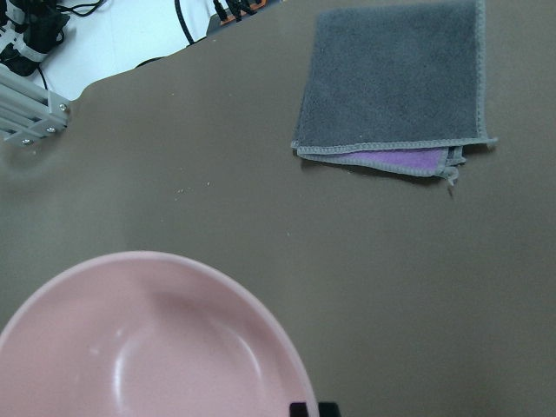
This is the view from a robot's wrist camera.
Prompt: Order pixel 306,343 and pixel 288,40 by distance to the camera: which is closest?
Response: Pixel 306,343

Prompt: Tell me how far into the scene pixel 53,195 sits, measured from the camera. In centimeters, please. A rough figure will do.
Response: 40 cm

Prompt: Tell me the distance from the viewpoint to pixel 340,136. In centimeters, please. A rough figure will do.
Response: 30 cm

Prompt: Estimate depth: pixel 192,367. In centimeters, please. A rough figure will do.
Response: 19 cm

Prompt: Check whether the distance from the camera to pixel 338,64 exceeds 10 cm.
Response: Yes

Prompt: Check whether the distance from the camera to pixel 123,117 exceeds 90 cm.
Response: No

